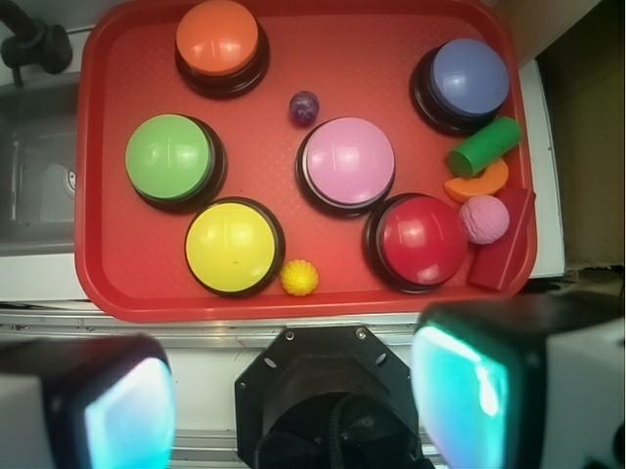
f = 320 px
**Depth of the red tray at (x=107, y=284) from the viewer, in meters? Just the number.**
0.276

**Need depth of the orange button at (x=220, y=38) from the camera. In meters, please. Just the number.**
0.257

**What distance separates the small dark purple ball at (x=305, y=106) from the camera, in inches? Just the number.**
10.5

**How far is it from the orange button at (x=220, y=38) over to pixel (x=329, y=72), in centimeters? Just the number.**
9.9

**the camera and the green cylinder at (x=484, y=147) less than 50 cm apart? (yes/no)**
Yes

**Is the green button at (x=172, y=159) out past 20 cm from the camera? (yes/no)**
Yes

